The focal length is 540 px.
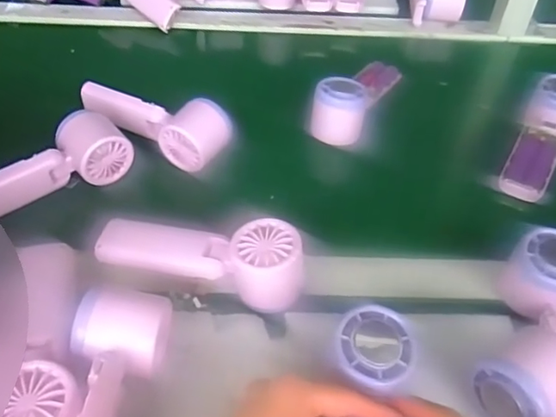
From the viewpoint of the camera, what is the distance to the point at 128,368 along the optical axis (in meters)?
0.344

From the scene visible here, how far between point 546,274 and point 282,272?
19.7cm

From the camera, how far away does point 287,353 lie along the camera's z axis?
0.393 meters

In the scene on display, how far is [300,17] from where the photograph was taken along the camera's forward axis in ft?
2.473

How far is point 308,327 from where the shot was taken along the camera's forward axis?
0.405 m

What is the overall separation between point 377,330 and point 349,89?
0.295 metres

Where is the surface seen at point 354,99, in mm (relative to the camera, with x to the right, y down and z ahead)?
(80, -114, 562)

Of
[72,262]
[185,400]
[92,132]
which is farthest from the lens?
[92,132]

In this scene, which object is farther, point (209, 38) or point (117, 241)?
point (209, 38)

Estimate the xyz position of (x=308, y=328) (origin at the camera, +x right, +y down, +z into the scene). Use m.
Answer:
(0.023, 0.090, 0.404)

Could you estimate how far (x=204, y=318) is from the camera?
40.9 cm

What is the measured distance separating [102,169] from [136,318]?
0.208 meters

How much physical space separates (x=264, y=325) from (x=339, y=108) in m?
0.257

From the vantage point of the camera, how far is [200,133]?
1.691ft

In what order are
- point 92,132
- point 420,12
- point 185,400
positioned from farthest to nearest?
point 420,12 > point 92,132 > point 185,400

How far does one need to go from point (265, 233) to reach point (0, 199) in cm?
23.9

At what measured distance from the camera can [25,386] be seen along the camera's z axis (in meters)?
0.310

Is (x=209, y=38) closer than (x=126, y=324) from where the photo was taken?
No

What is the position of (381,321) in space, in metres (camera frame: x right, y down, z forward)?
(0.067, 0.073, 0.348)

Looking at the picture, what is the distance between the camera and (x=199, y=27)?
0.750m

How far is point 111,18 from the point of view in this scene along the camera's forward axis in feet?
2.471

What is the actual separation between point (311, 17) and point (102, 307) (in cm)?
54.7

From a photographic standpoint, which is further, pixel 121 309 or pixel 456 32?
pixel 456 32
